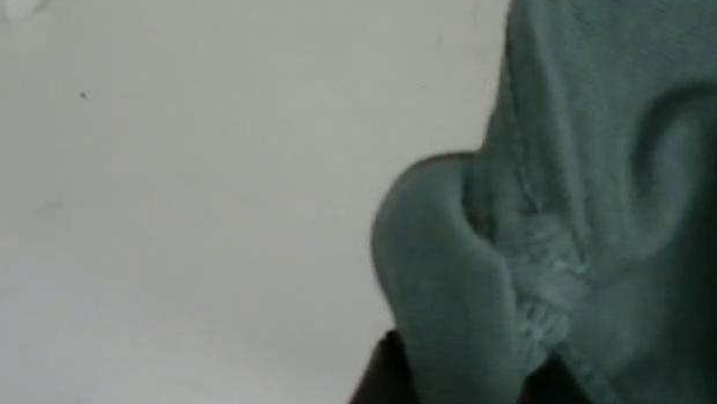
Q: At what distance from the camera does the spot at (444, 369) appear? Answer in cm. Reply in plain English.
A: The estimated depth of the spot at (444, 369) from the camera is 10.1 cm.
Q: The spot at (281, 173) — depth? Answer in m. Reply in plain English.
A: The camera is separated from the spot at (281, 173) by 0.366 m.
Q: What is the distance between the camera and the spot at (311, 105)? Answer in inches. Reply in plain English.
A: The spot at (311, 105) sits 14.0 in from the camera.
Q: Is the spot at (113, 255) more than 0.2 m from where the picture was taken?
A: Yes
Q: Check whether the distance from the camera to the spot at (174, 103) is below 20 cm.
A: No
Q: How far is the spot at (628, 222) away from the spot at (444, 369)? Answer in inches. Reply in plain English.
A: distance from the spot at (628, 222) to the spot at (444, 369) is roughly 6.1 in
